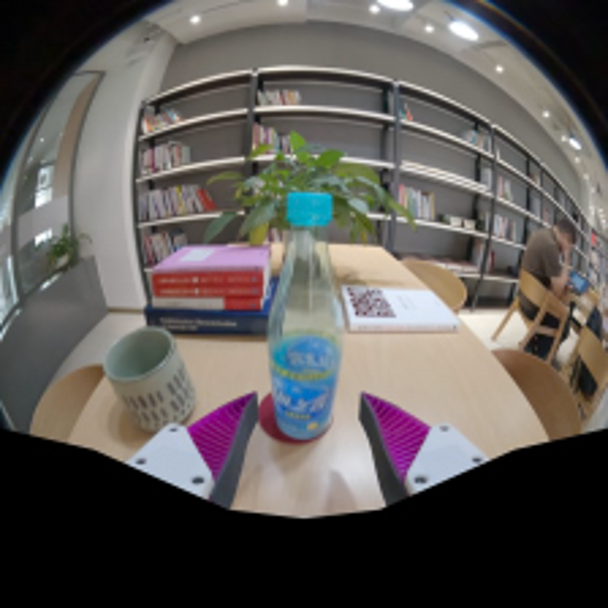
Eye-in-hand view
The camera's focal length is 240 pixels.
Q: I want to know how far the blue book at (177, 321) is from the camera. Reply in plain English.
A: The blue book at (177, 321) sits about 370 mm away.
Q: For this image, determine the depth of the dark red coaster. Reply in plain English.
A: 252 mm, roughly.
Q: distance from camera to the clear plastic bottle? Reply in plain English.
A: 155 mm, roughly.
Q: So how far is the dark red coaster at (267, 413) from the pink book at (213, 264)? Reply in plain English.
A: Close to 244 mm.
